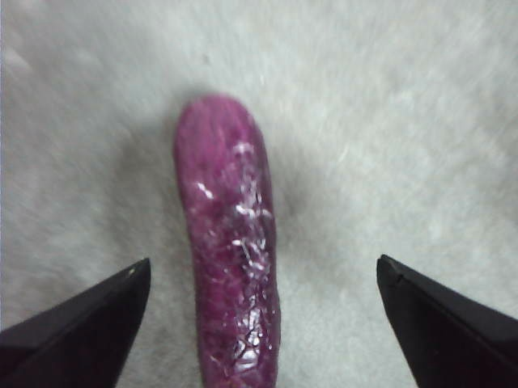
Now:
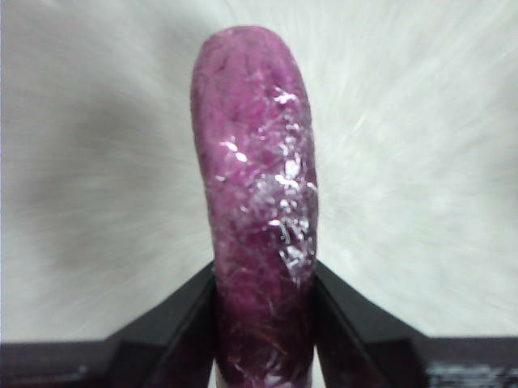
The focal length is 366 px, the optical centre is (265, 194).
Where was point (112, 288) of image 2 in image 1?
hidden
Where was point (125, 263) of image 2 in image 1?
hidden
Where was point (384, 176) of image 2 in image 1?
[372, 208]
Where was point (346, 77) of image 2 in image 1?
[324, 115]
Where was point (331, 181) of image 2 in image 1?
[319, 217]
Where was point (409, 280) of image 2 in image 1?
hidden
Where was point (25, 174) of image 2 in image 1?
out of view
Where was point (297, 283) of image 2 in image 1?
moved
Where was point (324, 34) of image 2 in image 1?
[300, 77]
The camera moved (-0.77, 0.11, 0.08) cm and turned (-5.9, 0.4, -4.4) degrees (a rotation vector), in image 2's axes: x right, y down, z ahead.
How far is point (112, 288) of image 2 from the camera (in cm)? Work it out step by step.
Same point in image 1: hidden, so can't triangulate
Estimated depth ~ 18.1 cm
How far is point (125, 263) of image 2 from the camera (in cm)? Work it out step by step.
Same point in image 1: hidden, so can't triangulate
Estimated depth ~ 18.1 cm
